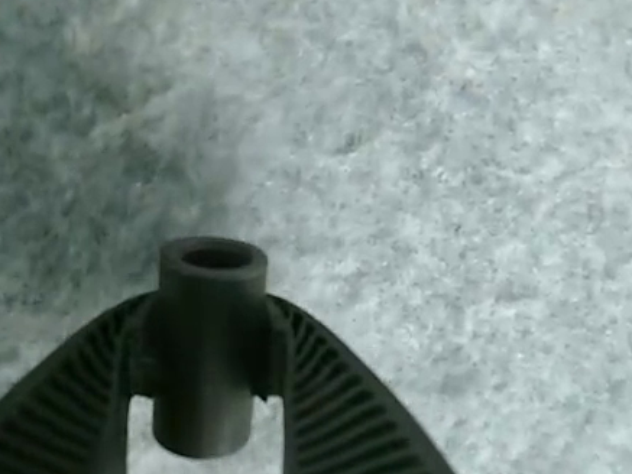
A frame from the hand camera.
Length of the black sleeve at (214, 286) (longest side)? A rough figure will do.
about 38 millimeters
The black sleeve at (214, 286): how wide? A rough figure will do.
about 24 millimeters
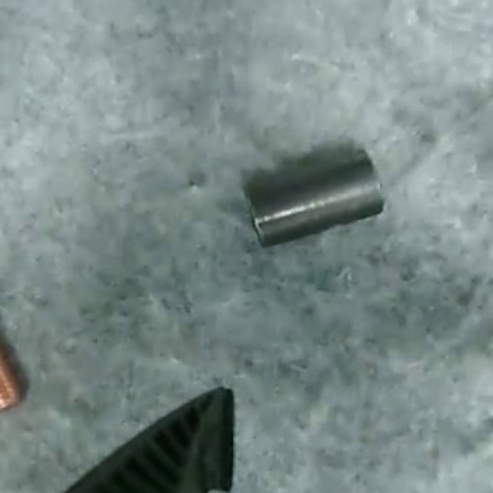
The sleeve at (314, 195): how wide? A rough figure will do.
about 33 millimeters
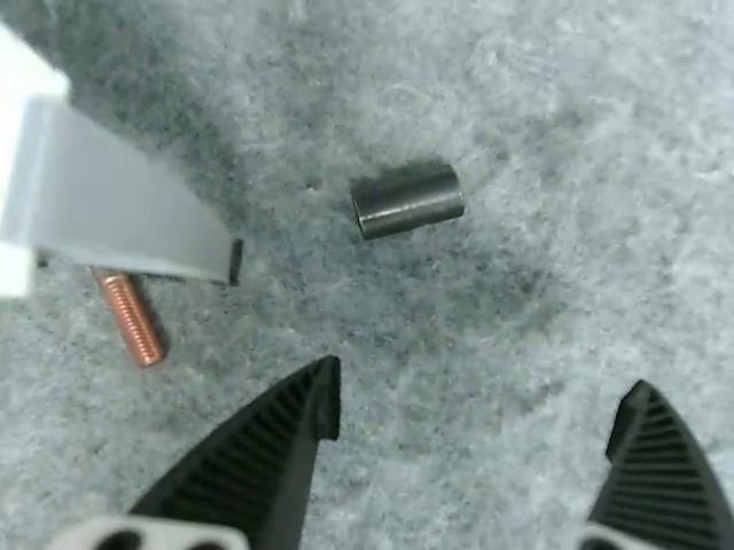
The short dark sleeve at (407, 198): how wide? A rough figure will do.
about 34 millimeters
